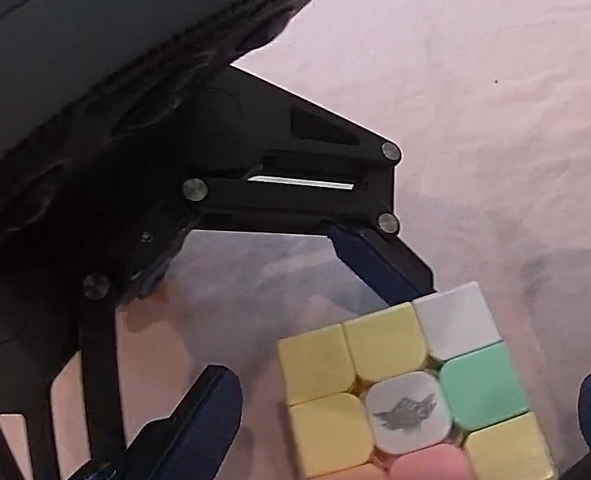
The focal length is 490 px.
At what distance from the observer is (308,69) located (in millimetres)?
260

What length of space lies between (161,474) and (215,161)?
0.280ft

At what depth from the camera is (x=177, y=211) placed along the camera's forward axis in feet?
0.420

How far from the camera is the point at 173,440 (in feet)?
0.271

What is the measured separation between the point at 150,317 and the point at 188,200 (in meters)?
0.094

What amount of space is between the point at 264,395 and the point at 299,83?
16.3cm

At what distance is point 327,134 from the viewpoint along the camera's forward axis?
0.149 meters

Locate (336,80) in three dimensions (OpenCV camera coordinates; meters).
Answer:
(0.020, -0.084, 0.248)

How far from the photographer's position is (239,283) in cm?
20.1

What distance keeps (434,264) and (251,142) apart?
0.270 feet

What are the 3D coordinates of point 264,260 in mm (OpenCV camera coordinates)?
(-13, 8, 203)

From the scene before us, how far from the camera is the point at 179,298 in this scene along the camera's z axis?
0.206m

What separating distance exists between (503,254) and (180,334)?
13.1 centimetres

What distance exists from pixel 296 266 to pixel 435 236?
56 mm

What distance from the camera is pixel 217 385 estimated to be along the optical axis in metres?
0.101

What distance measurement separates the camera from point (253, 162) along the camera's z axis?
138mm

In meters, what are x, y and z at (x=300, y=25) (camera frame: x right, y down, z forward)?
(-0.001, -0.134, 0.287)

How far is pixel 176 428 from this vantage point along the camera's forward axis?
8.6 cm
